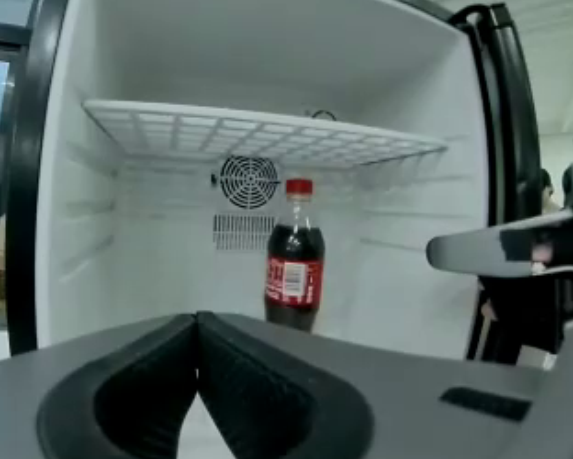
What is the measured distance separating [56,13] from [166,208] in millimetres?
260

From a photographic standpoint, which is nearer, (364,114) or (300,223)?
(300,223)

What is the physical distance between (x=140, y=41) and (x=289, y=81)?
0.196m

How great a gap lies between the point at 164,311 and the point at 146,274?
57mm

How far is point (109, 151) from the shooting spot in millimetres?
235

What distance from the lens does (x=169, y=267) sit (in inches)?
13.60

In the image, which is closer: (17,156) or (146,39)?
(17,156)

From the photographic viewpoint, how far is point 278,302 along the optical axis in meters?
0.297

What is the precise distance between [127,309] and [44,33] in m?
0.329

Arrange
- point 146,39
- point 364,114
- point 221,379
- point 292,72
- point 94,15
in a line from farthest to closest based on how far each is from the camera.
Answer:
point 364,114
point 292,72
point 146,39
point 94,15
point 221,379

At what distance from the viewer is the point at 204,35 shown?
0.228 meters

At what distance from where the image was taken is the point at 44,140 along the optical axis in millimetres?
113

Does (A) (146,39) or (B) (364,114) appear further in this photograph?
(B) (364,114)

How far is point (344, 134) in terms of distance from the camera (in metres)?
0.262

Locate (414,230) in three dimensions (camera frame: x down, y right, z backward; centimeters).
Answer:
(0.4, 15.6, -34.8)

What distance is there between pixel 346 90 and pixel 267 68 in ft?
0.409

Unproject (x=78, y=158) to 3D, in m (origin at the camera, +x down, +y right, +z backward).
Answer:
(-0.049, -0.147, -0.156)

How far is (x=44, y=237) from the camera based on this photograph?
122mm

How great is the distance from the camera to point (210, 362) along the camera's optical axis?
100 mm

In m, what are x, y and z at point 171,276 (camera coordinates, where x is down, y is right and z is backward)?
(0.066, -0.148, -0.348)

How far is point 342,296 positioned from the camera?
1.503 ft

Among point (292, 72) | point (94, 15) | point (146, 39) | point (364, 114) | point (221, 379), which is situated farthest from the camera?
point (364, 114)

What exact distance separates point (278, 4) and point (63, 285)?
289 mm
